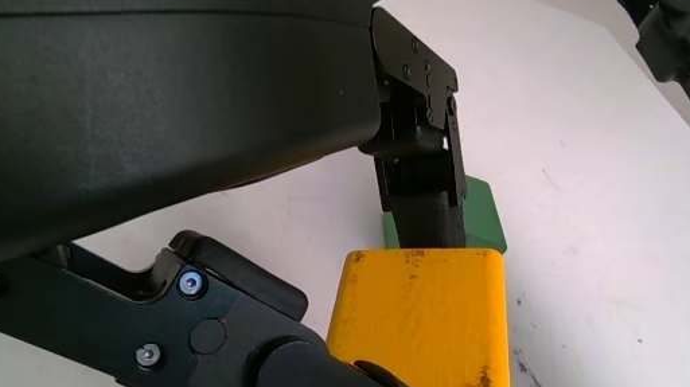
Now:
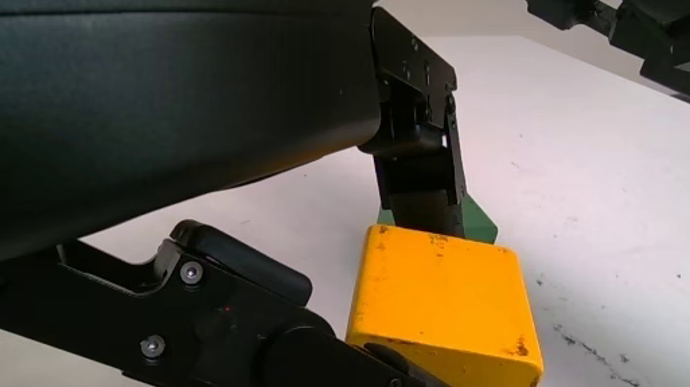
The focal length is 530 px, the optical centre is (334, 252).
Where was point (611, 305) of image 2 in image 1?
[571, 348]
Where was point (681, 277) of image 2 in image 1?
[641, 342]
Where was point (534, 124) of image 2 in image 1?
[579, 137]
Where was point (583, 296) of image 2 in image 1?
[551, 330]
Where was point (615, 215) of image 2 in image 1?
[611, 261]
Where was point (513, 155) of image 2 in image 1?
[547, 163]
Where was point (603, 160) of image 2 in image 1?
[624, 201]
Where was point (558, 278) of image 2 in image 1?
[537, 305]
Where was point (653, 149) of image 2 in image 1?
[671, 207]
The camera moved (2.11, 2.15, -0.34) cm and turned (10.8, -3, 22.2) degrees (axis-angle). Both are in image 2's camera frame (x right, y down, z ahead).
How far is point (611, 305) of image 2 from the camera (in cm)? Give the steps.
Same point in image 1: (571, 348)
Lens distortion: small
Corrected for the turn = (571, 348) rotated by (-10.8, 3, -22.2) degrees = (654, 346)
Disparity in x = 654 - 611 = 43 px
Pixels from centre = 654 - 334 = 320 px
Depth = (focal length · move right - pixels from centre · move ahead) / disparity = (530 · 2.11 - 320 · (-0.34)) / 43 = (1118.3 - (-108.8)) / 43 = 1227.1 / 43 = 28.5 cm
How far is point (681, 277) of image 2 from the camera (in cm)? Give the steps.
Same point in image 1: (641, 342)
Lens distortion: small
Corrected for the turn = (641, 342) rotated by (-10.8, 3, -22.2) degrees = (720, 312)
Disparity in x = 720 - 681 = 39 px
Pixels from centre = 720 - 334 = 386 px
Depth = (focal length · move right - pixels from centre · move ahead) / disparity = (530 · 2.11 - 386 · (-0.34)) / 39 = (1118.3 - (-131.24)) / 39 = 1249.54 / 39 = 32.0 cm
